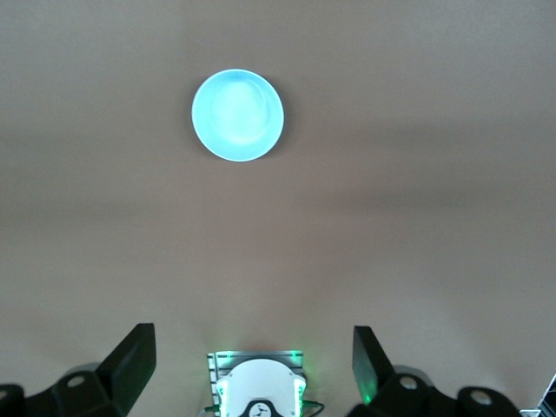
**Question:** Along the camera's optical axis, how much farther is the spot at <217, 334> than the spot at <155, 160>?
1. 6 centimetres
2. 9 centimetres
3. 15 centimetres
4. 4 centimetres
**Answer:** 3

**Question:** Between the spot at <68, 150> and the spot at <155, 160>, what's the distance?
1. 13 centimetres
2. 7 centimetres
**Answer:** 1

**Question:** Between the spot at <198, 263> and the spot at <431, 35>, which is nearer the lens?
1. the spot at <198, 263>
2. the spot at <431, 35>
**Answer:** 2

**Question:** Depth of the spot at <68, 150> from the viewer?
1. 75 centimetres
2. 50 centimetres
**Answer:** 2

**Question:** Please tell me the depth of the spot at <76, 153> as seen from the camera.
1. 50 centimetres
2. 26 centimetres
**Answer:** 1

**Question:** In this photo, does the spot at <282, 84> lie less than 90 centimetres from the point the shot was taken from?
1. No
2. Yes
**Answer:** 2

